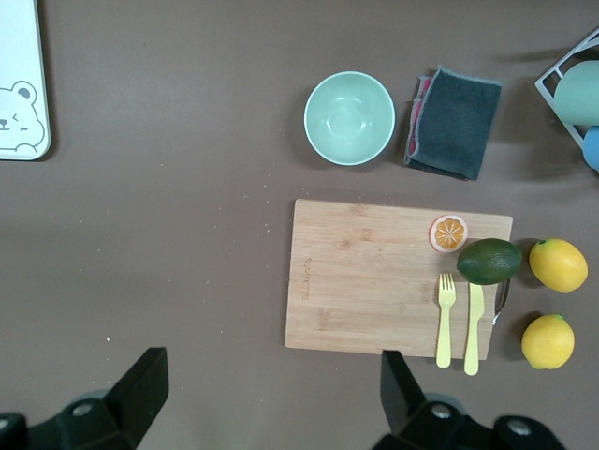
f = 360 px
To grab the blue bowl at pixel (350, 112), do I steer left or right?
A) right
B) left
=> A)
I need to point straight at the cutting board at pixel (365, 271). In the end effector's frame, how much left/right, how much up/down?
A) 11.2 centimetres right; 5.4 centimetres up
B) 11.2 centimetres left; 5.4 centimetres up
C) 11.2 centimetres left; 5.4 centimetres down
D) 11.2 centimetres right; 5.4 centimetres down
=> D)
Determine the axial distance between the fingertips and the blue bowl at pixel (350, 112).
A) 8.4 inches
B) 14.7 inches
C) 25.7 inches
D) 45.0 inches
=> B)
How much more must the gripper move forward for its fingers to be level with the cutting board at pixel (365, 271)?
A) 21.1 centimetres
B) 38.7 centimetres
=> B)
